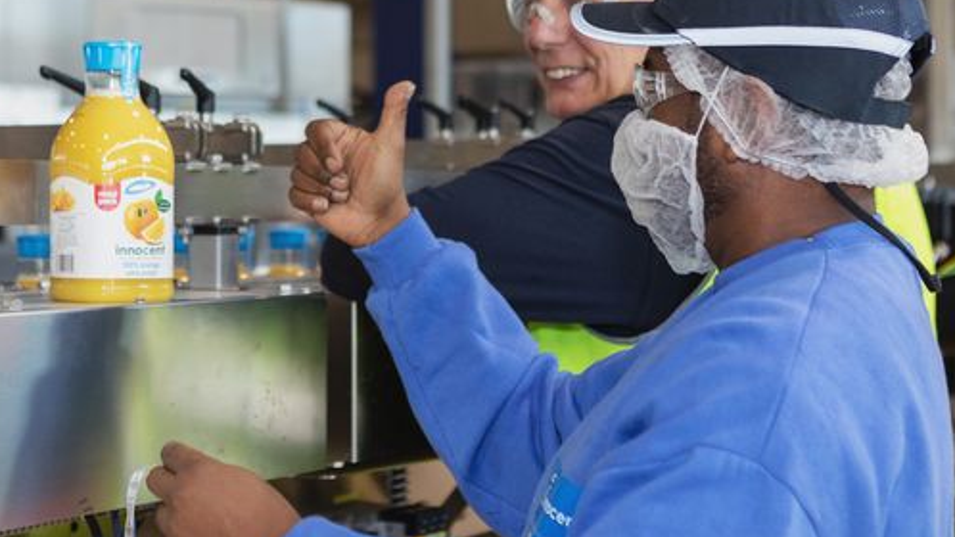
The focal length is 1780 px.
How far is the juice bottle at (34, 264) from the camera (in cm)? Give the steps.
Opposite edges: (32, 229), (32, 293)
Real span ≈ 6.7 cm
Span in pixels = 293 - 229 = 64 px
Distance from the camera = focal length · real span / span in pixels = 1780 · 6.7 / 64 = 186.3 cm
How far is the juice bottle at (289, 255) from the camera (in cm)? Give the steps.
Opposite edges: (289, 223), (289, 279)
Real span ≈ 6.5 cm
Span in pixels = 279 - 223 = 56 px
Distance from the camera = focal length · real span / span in pixels = 1780 · 6.5 / 56 = 206.6 cm
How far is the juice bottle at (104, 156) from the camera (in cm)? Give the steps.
Opposite edges: (112, 40), (110, 304)
Real span ≈ 23.5 cm
Span in pixels = √((112 - 110)² + (304 - 40)²) = 264 px
Distance from the camera = focal length · real span / span in pixels = 1780 · 23.5 / 264 = 158.4 cm
